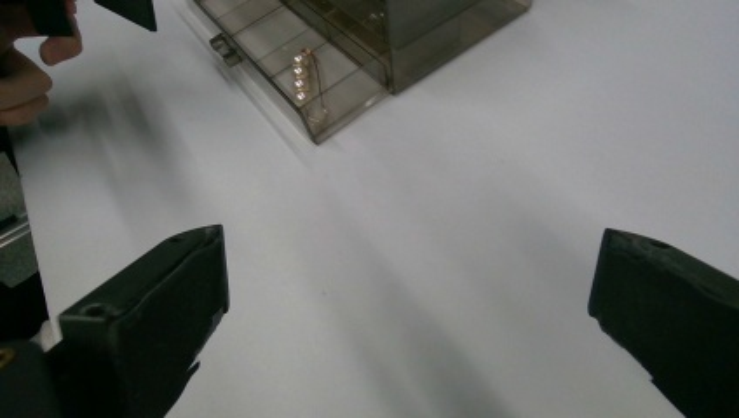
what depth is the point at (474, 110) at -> Approx. 9.4 in
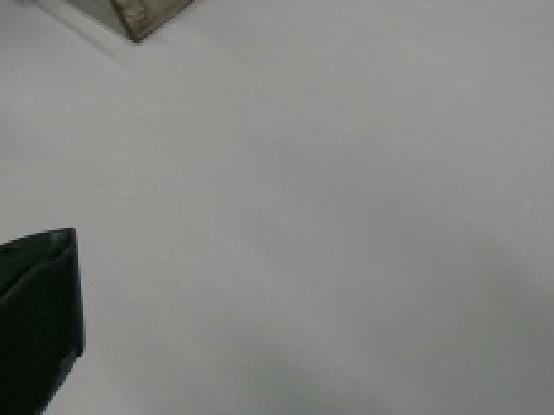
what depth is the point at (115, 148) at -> Approx. 9.2 in
